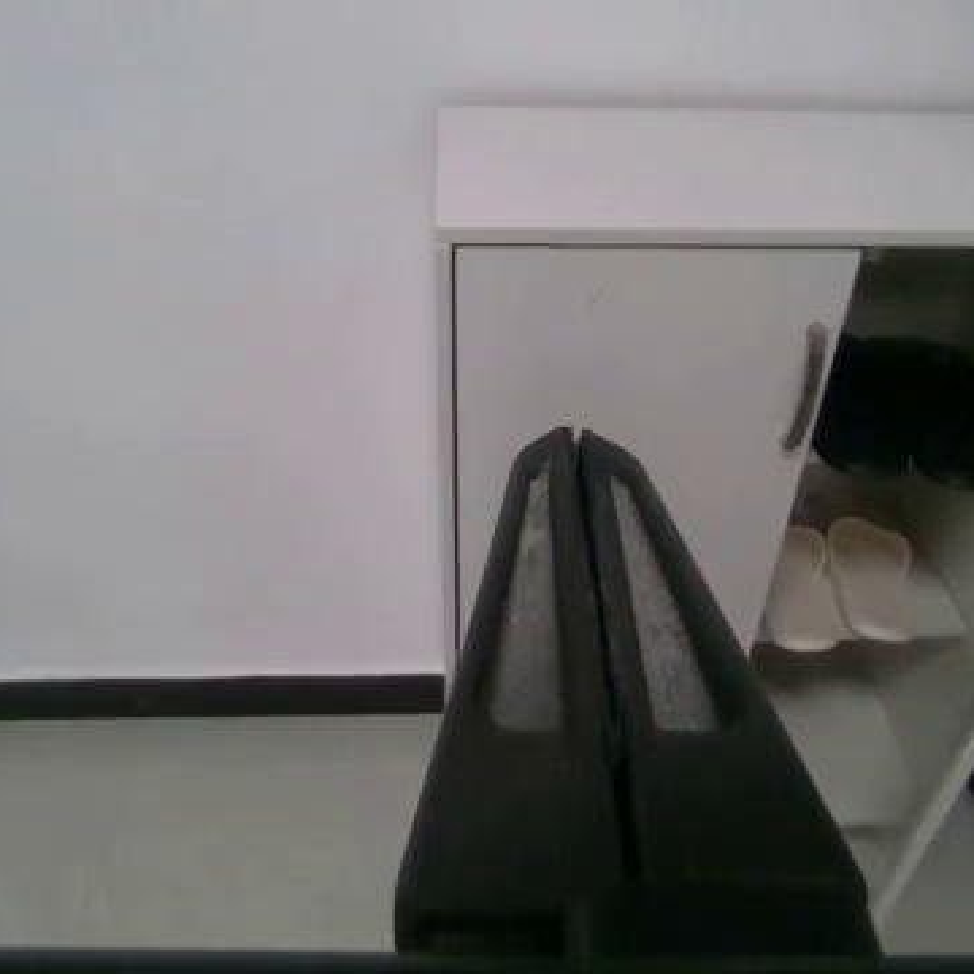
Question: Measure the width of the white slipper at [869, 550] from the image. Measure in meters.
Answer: 0.067 m

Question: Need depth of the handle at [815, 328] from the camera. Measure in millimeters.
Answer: 499 mm

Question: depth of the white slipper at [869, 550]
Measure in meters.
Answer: 0.814 m

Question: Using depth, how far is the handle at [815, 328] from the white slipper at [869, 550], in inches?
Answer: 15.0 in

